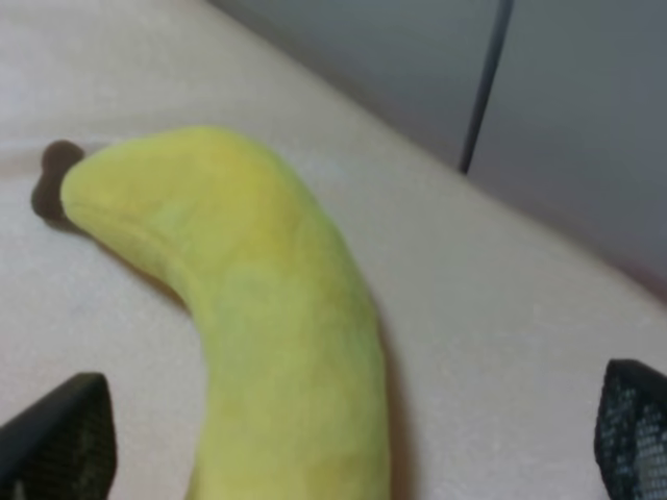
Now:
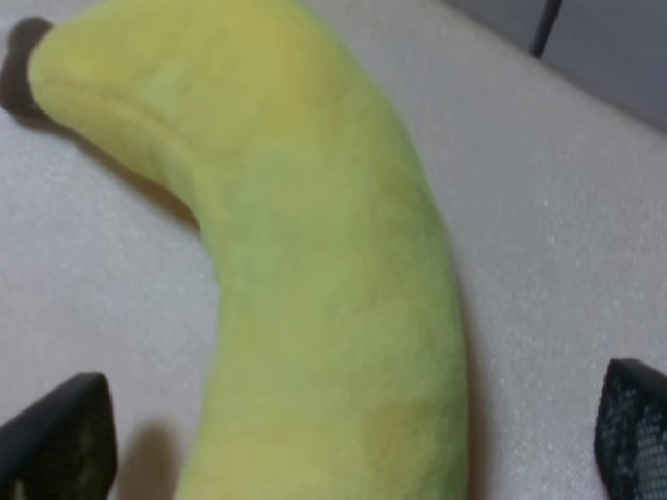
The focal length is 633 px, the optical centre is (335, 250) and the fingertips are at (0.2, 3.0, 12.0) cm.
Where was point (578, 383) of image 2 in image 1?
[490, 437]
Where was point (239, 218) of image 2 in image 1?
[222, 318]
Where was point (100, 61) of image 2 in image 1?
[119, 194]
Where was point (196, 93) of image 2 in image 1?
[193, 226]
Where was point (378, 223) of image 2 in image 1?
[321, 324]
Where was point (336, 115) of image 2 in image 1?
[295, 246]
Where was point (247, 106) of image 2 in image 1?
[230, 239]
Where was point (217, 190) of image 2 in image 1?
[207, 298]
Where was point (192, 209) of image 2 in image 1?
[187, 304]
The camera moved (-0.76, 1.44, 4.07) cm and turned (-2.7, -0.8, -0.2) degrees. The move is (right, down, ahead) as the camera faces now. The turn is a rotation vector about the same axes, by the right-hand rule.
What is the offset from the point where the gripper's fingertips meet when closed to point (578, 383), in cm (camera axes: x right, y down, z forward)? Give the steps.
Match in image 1: (490, 437)
Lens distortion: small
Corrected for the turn = (490, 437) rotated by (2.7, 0.8, 0.2) degrees = (497, 406)
Disparity in x = 497 - 578 = -81 px
Pixels from centre = 497 - 335 = 162 px
Depth = (focal length * move right - pixels from centre * move ahead) / disparity = (633 * (-0.76) - 162 * 4.07) / (-81) = (-481.08 - 659.34) / (-81) = -1140.42 / (-81) = 14.1 cm
Right of the camera = (x - centre x) * depth / focal length = (578 - 335) * 14.1 / 633 = 5.4 cm
Down from the camera = (y - centre y) * depth / focal length = (383 - 250) * 14.1 / 633 = 3.0 cm
From the fingertips = (right, down, depth) - fingertips = (5.4, 3.0, 14.1) - (0.2, 3.0, 12.0) = (5.2, 0.0, 2.1) cm
Would closing now pinch that exact spot? no
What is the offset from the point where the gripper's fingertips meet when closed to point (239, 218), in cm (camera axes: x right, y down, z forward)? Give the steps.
Match in image 1: (222, 318)
Lens distortion: small
Corrected for the turn = (222, 318) rotated by (2.7, 0.8, 0.2) degrees = (231, 287)
Disparity in y = 287 - 218 = 69 px
Pixels from centre = 287 - 250 = 37 px
Depth = (focal length * move down - pixels from centre * move ahead) / disparity = (633 * 1.44 - 37 * 4.07) / 69 = (911.52 - 150.59) / 69 = 760.93 / 69 = 11.0 cm
Right of the camera = (x - centre x) * depth / focal length = (239 - 335) * 11.0 / 633 = -1.7 cm
Down from the camera = (y - centre y) * depth / focal length = (218 - 250) * 11.0 / 633 = -0.6 cm
From the fingertips = (right, down, depth) - fingertips = (-1.7, -0.6, 11.0) - (0.2, 3.0, 12.0) = (-1.9, -3.6, -1.0) cm
Would closing now pinch that exact spot? no
